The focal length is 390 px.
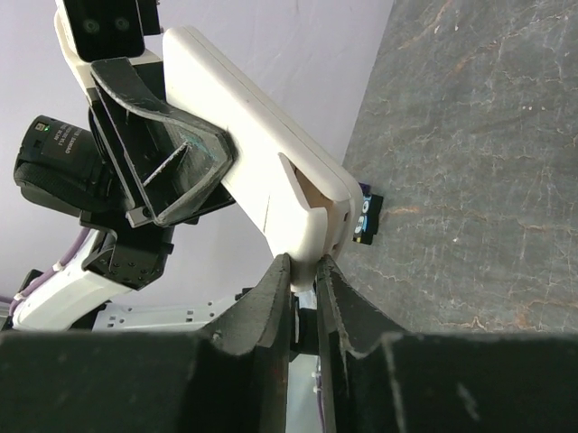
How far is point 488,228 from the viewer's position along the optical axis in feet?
1.084

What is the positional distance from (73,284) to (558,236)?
0.424 m

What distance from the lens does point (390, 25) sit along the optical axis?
0.631m

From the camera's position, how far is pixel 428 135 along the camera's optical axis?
0.454m

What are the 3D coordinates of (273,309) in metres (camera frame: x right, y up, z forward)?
(-0.004, -0.022, 0.092)

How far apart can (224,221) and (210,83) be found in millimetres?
636

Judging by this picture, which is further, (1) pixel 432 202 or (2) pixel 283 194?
(1) pixel 432 202

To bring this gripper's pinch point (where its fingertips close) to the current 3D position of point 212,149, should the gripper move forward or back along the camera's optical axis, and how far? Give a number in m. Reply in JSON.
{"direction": "forward", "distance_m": 0.023}

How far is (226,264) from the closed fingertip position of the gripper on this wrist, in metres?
0.691

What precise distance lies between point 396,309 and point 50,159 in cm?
36.3

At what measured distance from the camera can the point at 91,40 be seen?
0.244 meters

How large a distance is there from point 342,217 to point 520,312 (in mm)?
224

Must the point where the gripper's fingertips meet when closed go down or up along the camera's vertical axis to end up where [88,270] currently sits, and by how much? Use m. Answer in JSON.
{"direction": "down", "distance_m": 0.033}

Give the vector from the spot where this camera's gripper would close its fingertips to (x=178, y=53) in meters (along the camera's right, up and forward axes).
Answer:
(-0.057, 0.092, 0.032)

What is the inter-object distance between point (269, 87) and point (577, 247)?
23.22 inches

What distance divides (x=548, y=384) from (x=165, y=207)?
21.0 cm

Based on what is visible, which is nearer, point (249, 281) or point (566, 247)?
point (566, 247)

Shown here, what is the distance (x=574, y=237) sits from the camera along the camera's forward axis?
0.252m

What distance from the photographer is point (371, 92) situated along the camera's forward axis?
2.127ft

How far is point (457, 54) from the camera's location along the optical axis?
430 mm

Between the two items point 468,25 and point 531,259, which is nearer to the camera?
point 531,259

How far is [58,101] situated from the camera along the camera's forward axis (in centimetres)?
67.9

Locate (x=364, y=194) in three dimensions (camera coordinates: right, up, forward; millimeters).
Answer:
(107, 31, 547)

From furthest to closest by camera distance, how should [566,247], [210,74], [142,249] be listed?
[142,249] > [566,247] > [210,74]

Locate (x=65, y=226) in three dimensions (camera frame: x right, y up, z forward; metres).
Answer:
(-0.415, -0.019, 0.745)

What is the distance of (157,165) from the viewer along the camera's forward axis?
22.4cm

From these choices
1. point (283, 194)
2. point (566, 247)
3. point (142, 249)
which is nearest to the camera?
point (283, 194)
